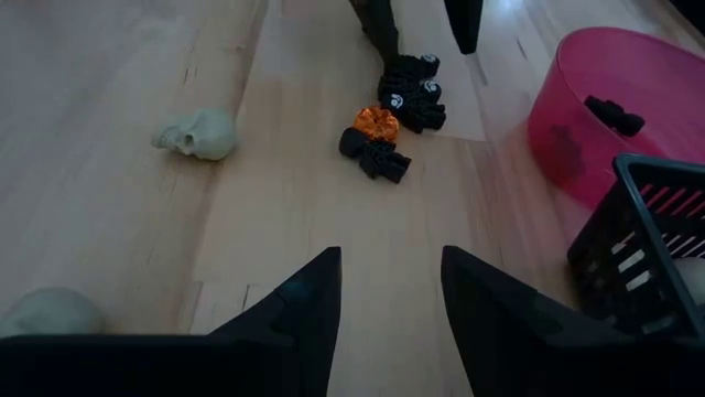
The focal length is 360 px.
If the camera rolled a half turn around its lens axis, which side of the image would the pink bowl at x=615, y=65 be on, right or left? -> left
Pushed sideways the short way to the frame's border, which border does the pink bowl at x=615, y=65 hit, left or right? -> right
